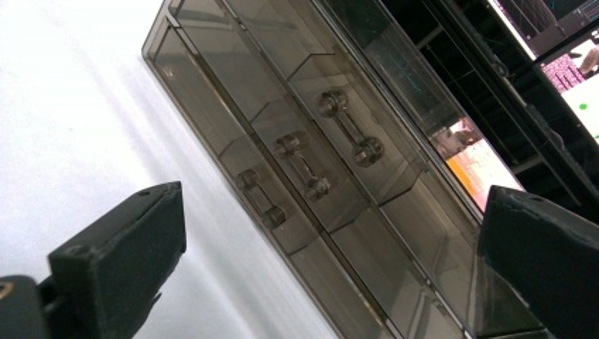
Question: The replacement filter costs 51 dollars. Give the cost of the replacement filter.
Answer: 51 dollars

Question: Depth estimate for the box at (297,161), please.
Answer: 150 mm.

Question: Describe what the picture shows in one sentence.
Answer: A tilted close-up shows a smoky see-through set of drawers on a white surface, with black gripper fingers at the edges.

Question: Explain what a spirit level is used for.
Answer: A spirit level is used to check whether a surface is perfectly horizontal or vertical.

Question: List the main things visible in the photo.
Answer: Translucent drawers, white surface, black gripper fingers

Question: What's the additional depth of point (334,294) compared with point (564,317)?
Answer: 102 mm.

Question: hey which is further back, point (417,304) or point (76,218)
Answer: Point (417,304).

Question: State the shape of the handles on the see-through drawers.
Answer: Each handle is a thin bar with a rounded knob at either end.

